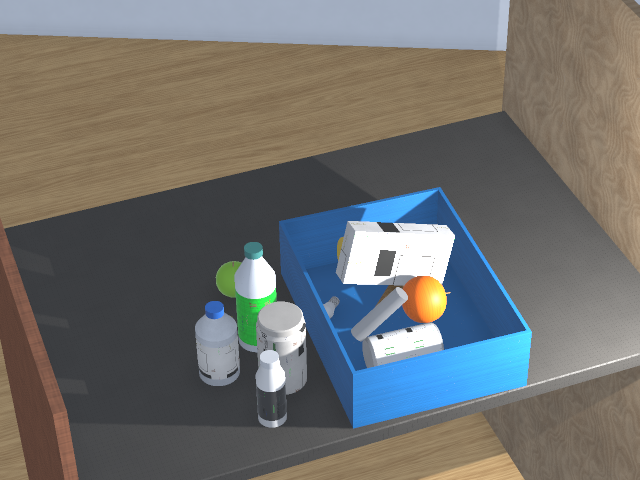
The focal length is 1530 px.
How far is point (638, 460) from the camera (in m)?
2.905
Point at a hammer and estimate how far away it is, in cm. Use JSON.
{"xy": [380, 311], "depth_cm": 247.1}
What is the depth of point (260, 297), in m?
2.498
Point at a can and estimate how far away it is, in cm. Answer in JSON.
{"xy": [401, 344], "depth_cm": 249.0}
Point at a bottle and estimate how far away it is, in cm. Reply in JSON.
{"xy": [252, 293], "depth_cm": 249.0}
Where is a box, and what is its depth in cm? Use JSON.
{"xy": [393, 252], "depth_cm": 252.6}
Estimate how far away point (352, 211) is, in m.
2.685
